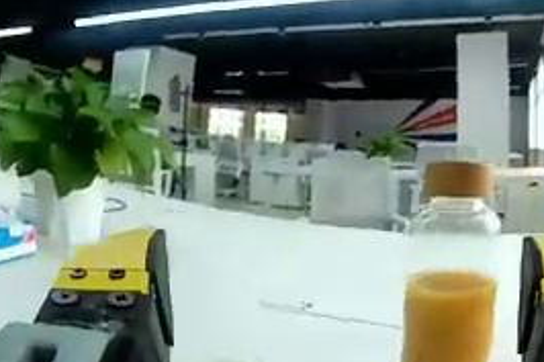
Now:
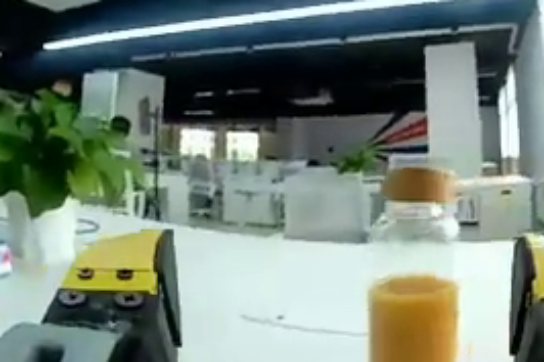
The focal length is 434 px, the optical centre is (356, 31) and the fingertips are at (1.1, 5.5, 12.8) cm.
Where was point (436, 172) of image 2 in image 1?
[478, 165]
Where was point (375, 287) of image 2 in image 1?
[413, 281]
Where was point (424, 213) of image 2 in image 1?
[466, 208]
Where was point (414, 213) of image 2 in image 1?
[456, 208]
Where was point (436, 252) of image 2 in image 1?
[474, 246]
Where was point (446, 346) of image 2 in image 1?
[481, 343]
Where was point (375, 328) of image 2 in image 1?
[410, 322]
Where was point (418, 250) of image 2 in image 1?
[455, 243]
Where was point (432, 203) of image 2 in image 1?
[475, 198]
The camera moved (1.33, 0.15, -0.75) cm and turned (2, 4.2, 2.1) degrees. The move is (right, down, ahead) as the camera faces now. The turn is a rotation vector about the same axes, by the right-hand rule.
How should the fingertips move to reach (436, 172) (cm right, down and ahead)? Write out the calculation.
Match in image 1: (478, 165)
Lens distortion: too large to triangulate
Estimated depth: about 28.1 cm
Right of the camera: about 5.4 cm
Down from the camera: about 9.6 cm
Offset = (right, down, depth) - fingertips = (5.4, 9.6, 28.1) - (1.1, 5.5, 12.8) = (4.3, 4.1, 15.3) cm
Between the fingers? no
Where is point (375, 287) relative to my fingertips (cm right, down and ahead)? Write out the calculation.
Match in image 1: (413, 281)
Lens distortion: too large to triangulate
Estimated depth: about 26.5 cm
Right of the camera: about 1.3 cm
Down from the camera: about 17.9 cm
Offset = (right, down, depth) - fingertips = (1.3, 17.9, 26.5) - (1.1, 5.5, 12.8) = (0.2, 12.4, 13.7) cm
Between the fingers? no
